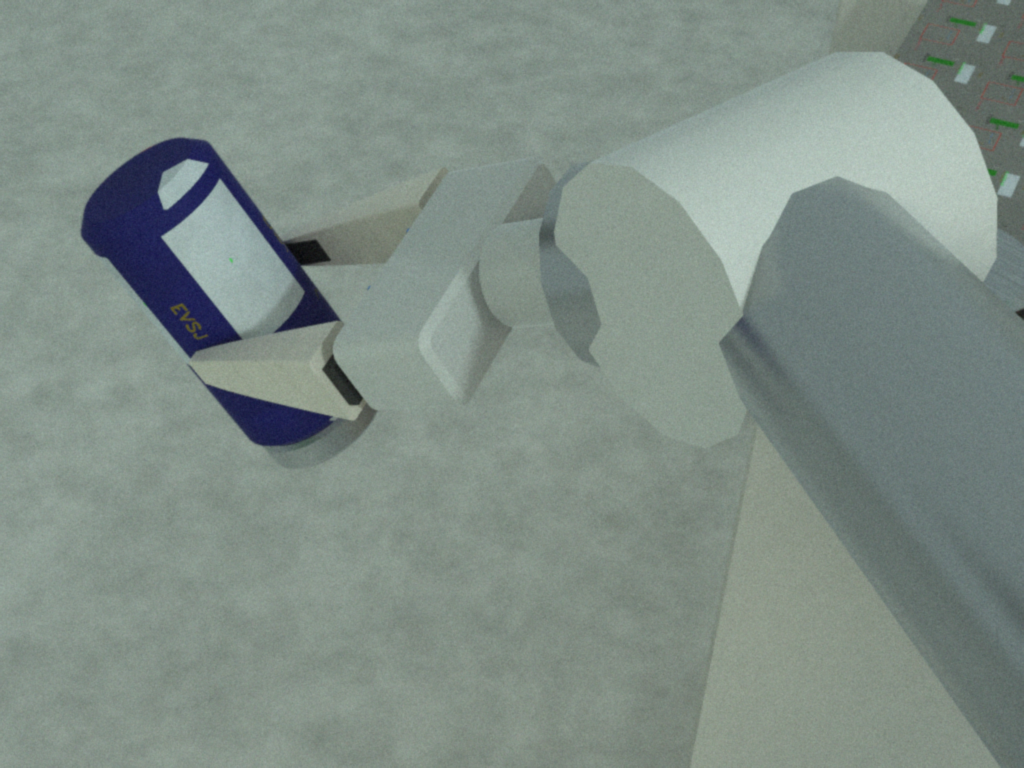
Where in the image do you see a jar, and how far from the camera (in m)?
[213, 280], 0.657 m

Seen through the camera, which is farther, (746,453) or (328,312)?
(746,453)

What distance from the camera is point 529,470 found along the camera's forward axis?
2053 millimetres

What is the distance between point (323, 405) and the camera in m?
0.620

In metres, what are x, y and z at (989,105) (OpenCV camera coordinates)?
(0.278, -0.162, 0.924)

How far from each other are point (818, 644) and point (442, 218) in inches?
10.18

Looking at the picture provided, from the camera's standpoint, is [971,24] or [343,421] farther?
[971,24]

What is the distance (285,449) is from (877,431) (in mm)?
370

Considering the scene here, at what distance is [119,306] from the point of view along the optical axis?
2.318m

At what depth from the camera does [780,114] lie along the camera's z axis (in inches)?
19.85

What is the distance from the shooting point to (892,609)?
1.317 ft

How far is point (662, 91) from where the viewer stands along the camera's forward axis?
106.65 inches

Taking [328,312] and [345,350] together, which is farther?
[328,312]

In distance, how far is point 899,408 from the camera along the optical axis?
0.398 metres

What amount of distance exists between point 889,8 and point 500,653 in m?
0.963

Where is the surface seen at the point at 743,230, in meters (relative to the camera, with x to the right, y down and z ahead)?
(0.069, -0.046, 0.473)

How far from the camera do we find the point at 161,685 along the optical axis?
1.814 metres

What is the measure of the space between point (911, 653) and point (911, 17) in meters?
0.561
